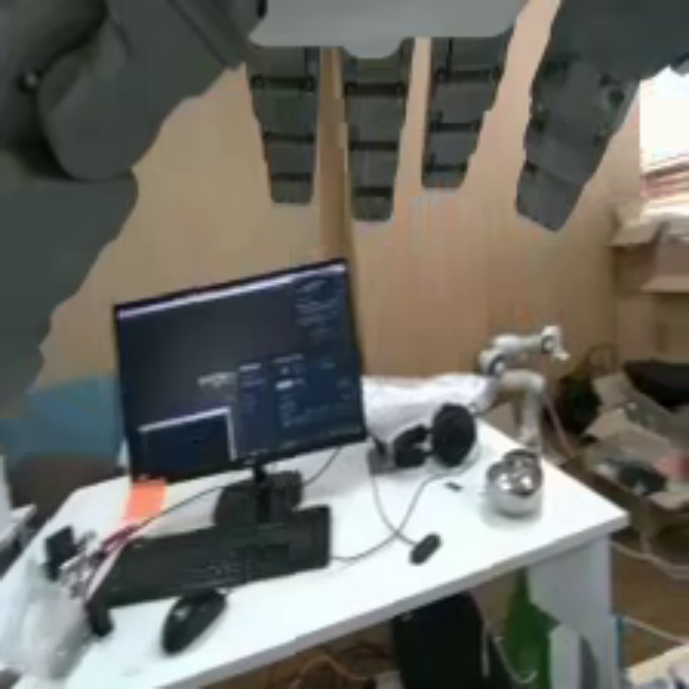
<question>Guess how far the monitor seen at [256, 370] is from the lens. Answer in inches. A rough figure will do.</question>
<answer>38 inches.</answer>
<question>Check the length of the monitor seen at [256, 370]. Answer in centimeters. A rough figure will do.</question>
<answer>54 centimeters.</answer>
